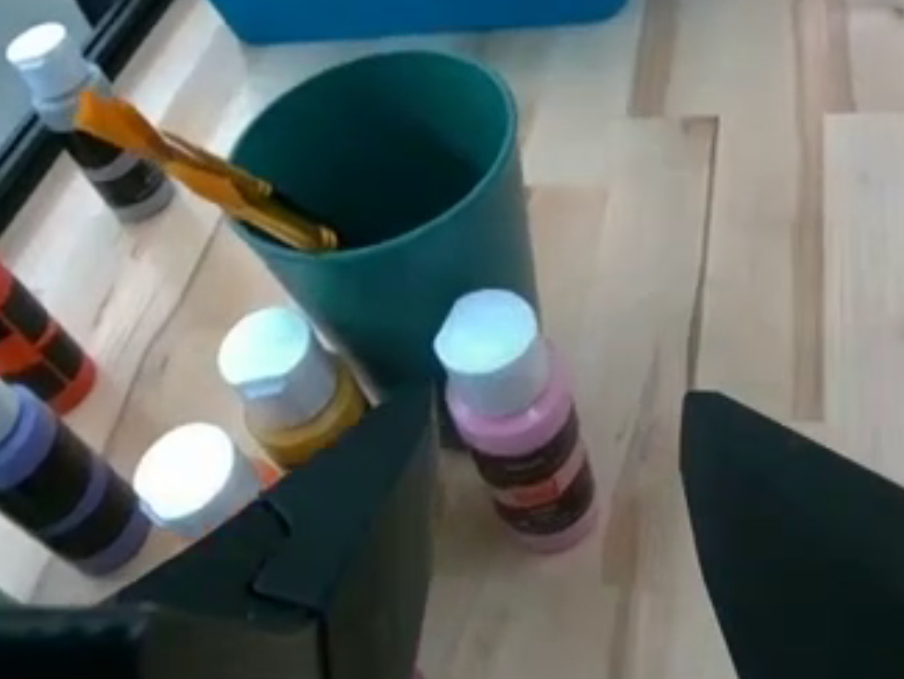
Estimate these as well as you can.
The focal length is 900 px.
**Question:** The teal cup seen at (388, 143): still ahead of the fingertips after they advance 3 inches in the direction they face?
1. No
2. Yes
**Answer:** 2

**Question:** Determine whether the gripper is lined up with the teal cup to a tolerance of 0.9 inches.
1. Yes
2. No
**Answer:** 2

